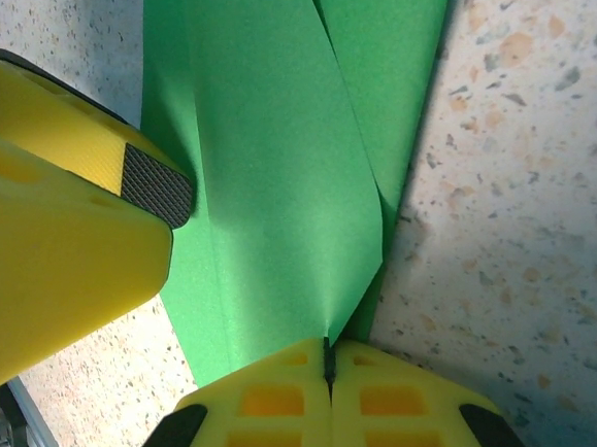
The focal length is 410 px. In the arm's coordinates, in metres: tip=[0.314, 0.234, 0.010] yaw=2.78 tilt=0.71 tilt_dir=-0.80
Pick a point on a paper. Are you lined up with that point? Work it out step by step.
Paper: pixel (274, 166)
Going straight down, the gripper lands at: (339, 355)
Error right in the image ≈ -0.015 m
Error up in the image ≈ 0.045 m
Image right, in the arm's axes = (cos(yaw), sin(yaw)) = (cos(2.78), sin(2.78)) = (-0.935, 0.354)
Image up, in the arm's axes = (-sin(yaw), cos(yaw)) = (-0.354, -0.935)
Move = error right * image right + error up * image up = -0.015 * (-0.935, 0.354) + 0.045 * (-0.354, -0.935) = (-0.002, -0.047) m
Target = tip + move = (0.314, 0.234) + (-0.002, -0.047) = (0.312, 0.187) m
Distance to move = sqrt((-0.002)^2 + (-0.047)^2) = 0.047 m
Lined up (within 0.02 m)? 0.047 >= 0.02, so no
